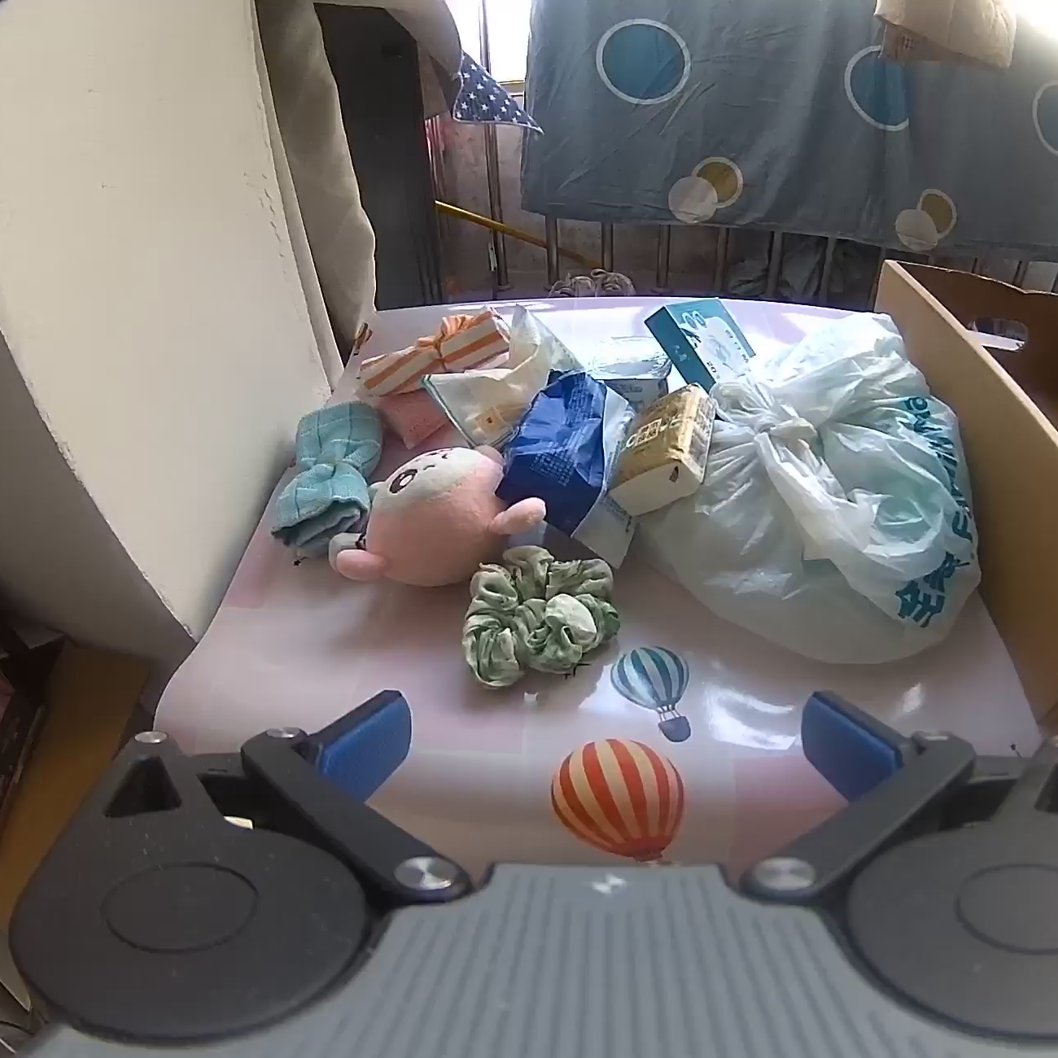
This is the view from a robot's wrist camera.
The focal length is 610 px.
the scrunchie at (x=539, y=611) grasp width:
7.3 centimetres
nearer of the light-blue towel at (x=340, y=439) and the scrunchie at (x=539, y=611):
the scrunchie
